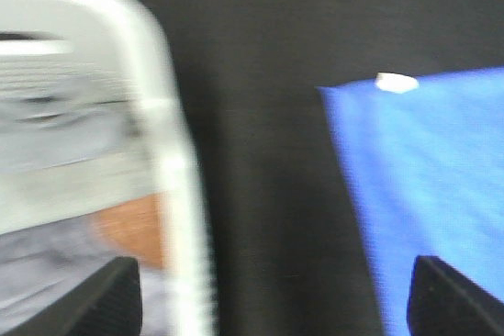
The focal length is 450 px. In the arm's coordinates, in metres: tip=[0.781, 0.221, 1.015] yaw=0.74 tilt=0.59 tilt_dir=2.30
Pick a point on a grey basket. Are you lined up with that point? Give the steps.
Grey basket: at (176, 181)
Where the gripper would land: (265, 278)
Gap right in the picture ≈ -0.056 m
Gap up in the picture ≈ 0.058 m
Picture right, in the arm's axes = (cos(yaw), sin(yaw)) = (cos(0.74), sin(0.74)) = (0.738, 0.674)
Picture up, in the arm's axes = (-sin(yaw), cos(yaw)) = (-0.674, 0.738)
Move = gap right * picture right + gap up * picture up = -0.056 * (0.738, 0.674) + 0.058 * (-0.674, 0.738) = (-0.080, 0.005) m
Target = tip + move = (0.781, 0.221) + (-0.080, 0.005) = (0.701, 0.226) m
Distance to move = sqrt((-0.080)^2 + 0.005^2) = 0.080 m
Lined up (within 0.02 m)? 0.080 >= 0.02, so no
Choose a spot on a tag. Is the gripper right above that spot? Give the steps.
Tag: at (397, 83)
Where the gripper would land: (265, 278)
Gap right in the picture ≈ 0.125 m
Gap up in the picture ≈ 0.188 m
Picture right, in the arm's axes = (cos(yaw), sin(yaw)) = (cos(0.74), sin(0.74)) = (0.738, 0.674)
Picture up, in the arm's axes = (-sin(yaw), cos(yaw)) = (-0.674, 0.738)
Move = gap right * picture right + gap up * picture up = 0.125 * (0.738, 0.674) + 0.188 * (-0.674, 0.738) = (-0.034, 0.223) m
Target = tip + move = (0.781, 0.221) + (-0.034, 0.223) = (0.747, 0.444) m
Distance to move = sqrt((-0.034)^2 + 0.223^2) = 0.226 m
Lined up (within 0.02 m)? 0.226 >= 0.02, so no
